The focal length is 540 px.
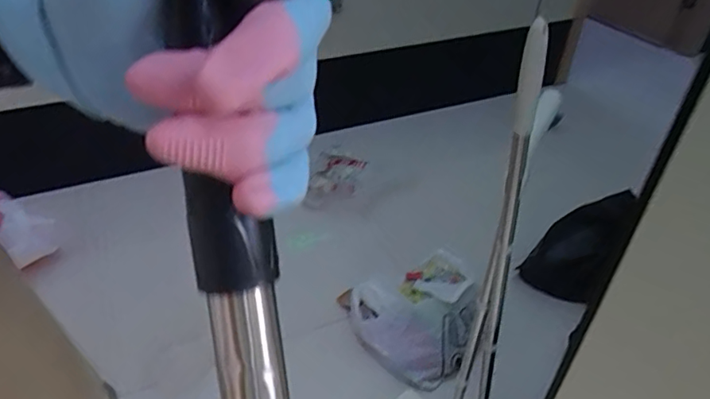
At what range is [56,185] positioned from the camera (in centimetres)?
153.8

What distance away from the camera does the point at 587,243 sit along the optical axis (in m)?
1.379

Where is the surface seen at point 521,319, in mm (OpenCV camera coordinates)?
(460, 329, 1491)

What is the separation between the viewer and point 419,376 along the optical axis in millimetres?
1231

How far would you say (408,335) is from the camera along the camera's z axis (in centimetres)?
125.8

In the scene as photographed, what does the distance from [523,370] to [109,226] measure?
1196 mm

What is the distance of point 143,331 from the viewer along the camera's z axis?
1.394 metres

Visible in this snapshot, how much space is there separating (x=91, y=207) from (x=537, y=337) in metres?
1.272

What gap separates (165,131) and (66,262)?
1.449m

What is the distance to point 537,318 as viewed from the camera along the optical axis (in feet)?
4.817

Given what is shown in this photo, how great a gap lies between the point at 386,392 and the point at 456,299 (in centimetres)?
26.2

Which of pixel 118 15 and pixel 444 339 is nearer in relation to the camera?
pixel 118 15

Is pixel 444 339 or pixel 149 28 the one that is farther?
pixel 444 339

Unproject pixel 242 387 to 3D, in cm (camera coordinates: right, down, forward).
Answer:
(-4.1, 6.8, 19.6)

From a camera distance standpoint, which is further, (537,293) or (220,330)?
(537,293)

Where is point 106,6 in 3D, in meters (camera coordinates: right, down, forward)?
(-0.084, -0.065, 0.182)

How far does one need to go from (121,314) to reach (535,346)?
1093mm

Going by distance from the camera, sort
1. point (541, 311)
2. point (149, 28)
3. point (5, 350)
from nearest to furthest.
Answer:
point (149, 28) < point (5, 350) < point (541, 311)

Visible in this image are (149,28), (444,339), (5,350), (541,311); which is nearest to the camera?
(149,28)

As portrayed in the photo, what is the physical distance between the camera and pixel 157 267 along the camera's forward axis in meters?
1.480

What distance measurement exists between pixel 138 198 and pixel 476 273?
96.2 cm

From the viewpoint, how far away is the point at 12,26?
20.3cm

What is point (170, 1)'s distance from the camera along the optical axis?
178 mm
